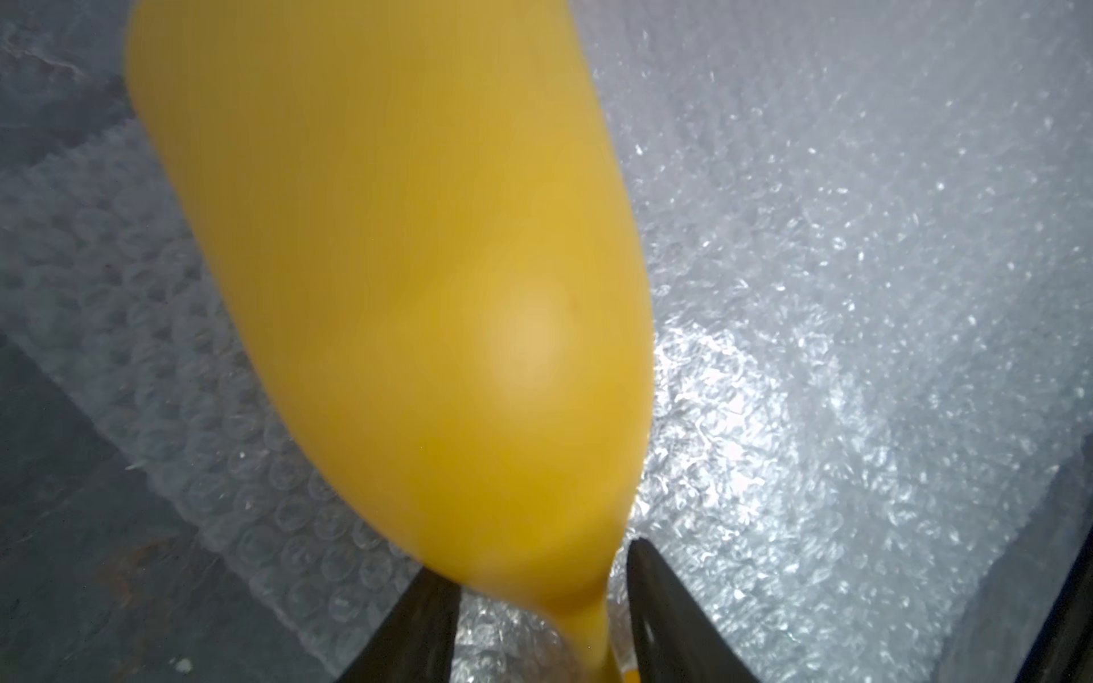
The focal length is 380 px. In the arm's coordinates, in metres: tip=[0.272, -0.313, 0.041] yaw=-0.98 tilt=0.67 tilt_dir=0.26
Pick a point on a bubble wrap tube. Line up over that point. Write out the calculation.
Bubble wrap tube: pixel (855, 157)
Spot straight below the gripper: (521, 525)
Error right in the picture ≈ 0.142 m
Error up in the picture ≈ 0.132 m
Picture right, in the arm's axes = (cos(yaw), sin(yaw)) = (cos(-0.98), sin(-0.98)) = (0.557, -0.830)
Picture up, in the arm's axes = (-sin(yaw), cos(yaw)) = (0.830, 0.557)
Move = error right × picture right + error up × picture up = 0.142 × (0.557, -0.830) + 0.132 × (0.830, 0.557) = (0.189, -0.044) m
Goal = tip + move = (0.272, -0.313) + (0.189, -0.044) = (0.461, -0.357) m
Distance to move = √(0.189² + (-0.044)²) = 0.194 m
Lined up before the move (within 0.02 m)? 0.194 ≥ 0.02, so no
